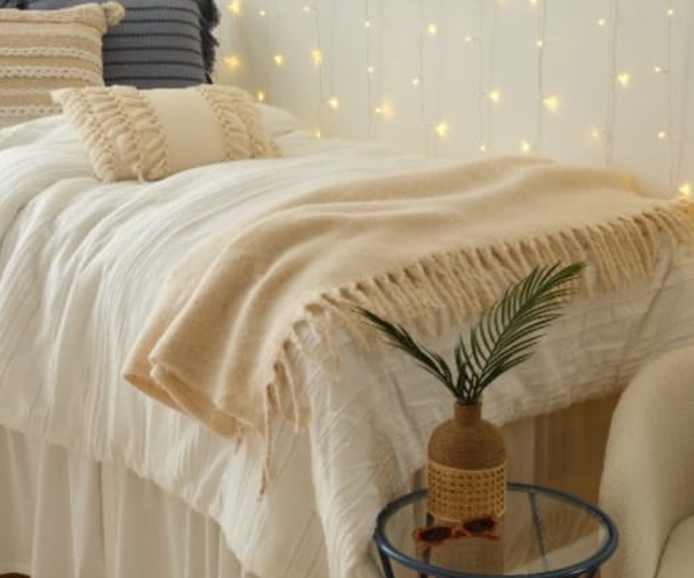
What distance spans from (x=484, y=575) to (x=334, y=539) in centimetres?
27

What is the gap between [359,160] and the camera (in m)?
3.16

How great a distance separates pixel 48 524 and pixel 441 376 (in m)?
1.08

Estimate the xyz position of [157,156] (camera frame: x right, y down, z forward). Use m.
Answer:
(-0.37, -0.26, 3.08)

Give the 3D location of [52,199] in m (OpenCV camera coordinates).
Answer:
(-0.55, -0.17, 2.93)

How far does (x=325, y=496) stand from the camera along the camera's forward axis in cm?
232

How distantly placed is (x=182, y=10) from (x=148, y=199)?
940 mm

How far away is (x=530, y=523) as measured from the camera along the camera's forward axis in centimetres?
230

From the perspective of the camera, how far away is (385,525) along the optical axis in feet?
7.46

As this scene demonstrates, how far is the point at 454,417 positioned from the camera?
228cm

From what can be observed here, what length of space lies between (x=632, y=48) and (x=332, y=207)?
792 mm

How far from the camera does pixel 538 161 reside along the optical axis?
3.07 m

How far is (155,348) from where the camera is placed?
2454mm

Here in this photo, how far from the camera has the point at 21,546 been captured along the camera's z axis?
3.16 metres

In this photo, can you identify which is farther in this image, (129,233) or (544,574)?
(129,233)

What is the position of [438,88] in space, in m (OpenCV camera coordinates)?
(0.20, -0.44, 3.48)

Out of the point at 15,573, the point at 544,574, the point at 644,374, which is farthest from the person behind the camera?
the point at 15,573

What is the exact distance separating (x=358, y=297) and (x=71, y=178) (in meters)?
0.89

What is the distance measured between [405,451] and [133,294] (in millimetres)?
573

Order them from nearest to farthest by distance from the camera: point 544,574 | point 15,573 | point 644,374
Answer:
point 544,574 < point 644,374 < point 15,573

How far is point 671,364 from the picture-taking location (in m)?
2.71

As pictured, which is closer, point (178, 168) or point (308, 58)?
point (178, 168)

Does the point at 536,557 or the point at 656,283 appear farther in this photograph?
the point at 656,283
